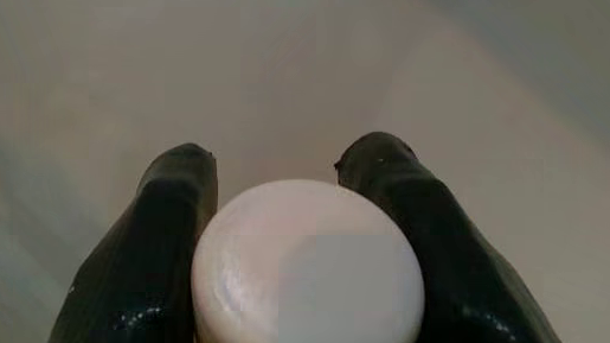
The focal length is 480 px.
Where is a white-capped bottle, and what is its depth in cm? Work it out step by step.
Position in the image: (307, 290)
Edges: (193, 302), (423, 302)
Apparent span = 423 - 193 = 230 px
True span ≈ 2.9 cm
Distance from the camera = focal length × true span / apparent span = 480 × 2.9 / 230 = 6.1 cm
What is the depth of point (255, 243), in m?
0.062
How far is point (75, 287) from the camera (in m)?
0.063
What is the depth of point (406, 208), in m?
0.070
